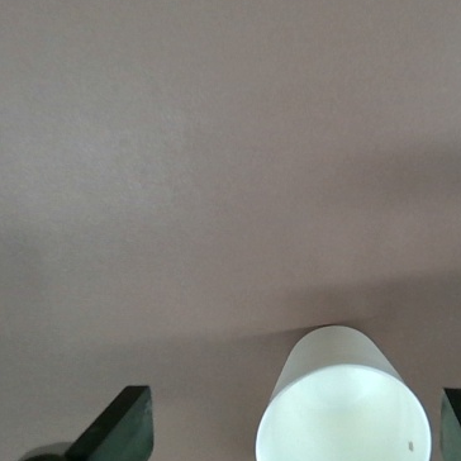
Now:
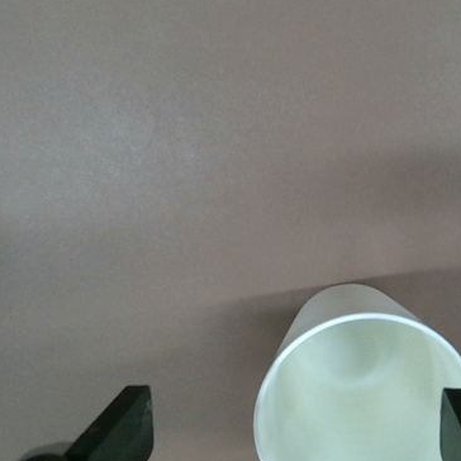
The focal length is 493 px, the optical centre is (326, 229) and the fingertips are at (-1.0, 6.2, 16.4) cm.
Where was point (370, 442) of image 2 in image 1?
[349, 459]
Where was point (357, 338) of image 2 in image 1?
[341, 370]
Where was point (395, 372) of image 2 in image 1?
[373, 401]
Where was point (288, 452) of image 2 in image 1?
out of view
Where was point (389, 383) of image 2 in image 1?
[367, 409]
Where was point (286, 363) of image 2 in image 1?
[282, 393]
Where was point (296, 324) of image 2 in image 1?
[292, 357]
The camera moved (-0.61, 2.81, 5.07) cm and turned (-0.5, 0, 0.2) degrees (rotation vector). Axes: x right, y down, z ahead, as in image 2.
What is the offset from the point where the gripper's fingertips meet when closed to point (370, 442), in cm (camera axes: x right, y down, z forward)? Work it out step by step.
Match in image 1: (349, 459)
Lens distortion: small
With the camera's turn undone = (349, 459) rotated by (0.5, 0, -0.2) degrees = (350, 454)
Disparity in x = 350 − 370 = -20 px
Pixels from centre = 350 − 326 = 24 px
Depth = (focal length × move right − pixels from centre × move ahead) ÷ disparity = (493 × (-0.61) − 24 × 5.07) ÷ (-20) = (-300.73 − 121.68) ÷ (-20) = -422.41 ÷ (-20) = 21.1 cm
Right of the camera = (x − centre x) × depth ÷ focal length = (370 − 326) × 21.1 ÷ 493 = 1.9 cm
Down from the camera = (y − centre y) × depth ÷ focal length = (442 − 229) × 21.1 ÷ 493 = 9.1 cm
Offset = (right, down, depth) − fingertips = (1.9, 9.1, 21.1) − (-1.0, 6.2, 16.4) = (2.9, 2.9, 4.7) cm
Between the fingers? no
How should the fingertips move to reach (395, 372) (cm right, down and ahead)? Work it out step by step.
Match in image 1: (373, 401)
Lens distortion: small
With the camera's turn undone = (373, 401) rotated by (0.5, 0, -0.2) degrees = (373, 396)
Disparity in y = 396 − 372 = 24 px
Pixels from centre = 396 − 229 = 167 px
Depth = (focal length × move down − pixels from centre × move ahead) ÷ disparity = (493 × 2.81 − 167 × 5.07) ÷ 24 = (1385.33 − 846.69) ÷ 24 = 538.64 ÷ 24 = 22.4 cm
Right of the camera = (x − centre x) × depth ÷ focal length = (395 − 326) × 22.4 ÷ 493 = 3.1 cm
Down from the camera = (y − centre y) × depth ÷ focal length = (372 − 229) × 22.4 ÷ 493 = 6.5 cm
Offset = (right, down, depth) − fingertips = (3.1, 6.5, 22.4) − (-1.0, 6.2, 16.4) = (4.1, 0.3, 6.0) cm
Between the fingers? no
